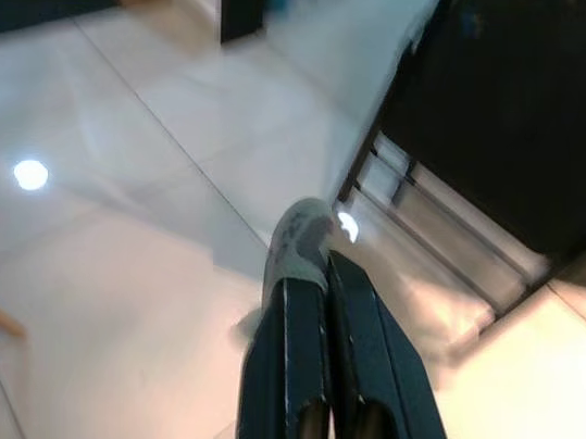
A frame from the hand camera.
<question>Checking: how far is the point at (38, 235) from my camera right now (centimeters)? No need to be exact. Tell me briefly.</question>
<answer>The point at (38, 235) sits 93 cm from the camera.</answer>
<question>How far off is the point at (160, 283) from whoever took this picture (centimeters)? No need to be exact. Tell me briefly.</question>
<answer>From where the picture was taken, the point at (160, 283) is about 91 cm away.</answer>
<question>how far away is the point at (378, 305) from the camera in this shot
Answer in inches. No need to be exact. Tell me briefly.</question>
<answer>The point at (378, 305) appears at a camera distance of 3 in.</answer>
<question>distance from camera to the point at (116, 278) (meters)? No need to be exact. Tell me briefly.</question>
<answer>The camera is separated from the point at (116, 278) by 0.90 m.</answer>
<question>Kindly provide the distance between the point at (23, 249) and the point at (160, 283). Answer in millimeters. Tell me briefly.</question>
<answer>The point at (23, 249) and the point at (160, 283) sit about 296 mm from each other.</answer>
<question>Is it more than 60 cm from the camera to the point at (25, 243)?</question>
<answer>yes</answer>
